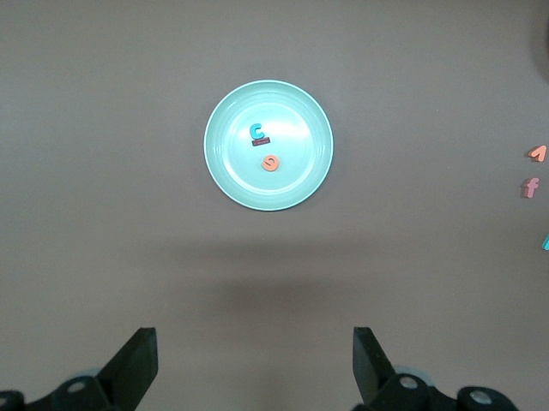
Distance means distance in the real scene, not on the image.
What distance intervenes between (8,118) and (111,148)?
0.170 m

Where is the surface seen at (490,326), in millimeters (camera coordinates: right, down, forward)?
(369, 204, 571)

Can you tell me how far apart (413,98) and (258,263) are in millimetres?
365

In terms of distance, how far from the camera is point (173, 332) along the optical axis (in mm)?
570

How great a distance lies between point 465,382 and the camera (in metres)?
0.582

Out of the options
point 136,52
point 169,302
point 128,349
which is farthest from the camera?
point 169,302

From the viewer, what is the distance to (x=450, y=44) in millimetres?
514

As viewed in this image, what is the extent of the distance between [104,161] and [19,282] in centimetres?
25.8

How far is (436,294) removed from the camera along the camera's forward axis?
0.564 m

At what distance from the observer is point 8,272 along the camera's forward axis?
21.92 inches

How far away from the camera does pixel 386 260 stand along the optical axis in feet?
1.825

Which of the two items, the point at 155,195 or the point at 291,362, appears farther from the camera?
the point at 291,362

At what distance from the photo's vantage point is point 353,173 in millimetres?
539

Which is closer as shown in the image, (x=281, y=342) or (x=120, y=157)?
(x=120, y=157)

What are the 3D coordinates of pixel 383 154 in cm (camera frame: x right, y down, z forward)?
(17.2, -8.8, 53.5)

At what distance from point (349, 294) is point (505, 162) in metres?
0.336

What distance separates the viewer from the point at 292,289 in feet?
1.842

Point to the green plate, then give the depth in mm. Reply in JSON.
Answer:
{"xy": [225, 175], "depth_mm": 525}
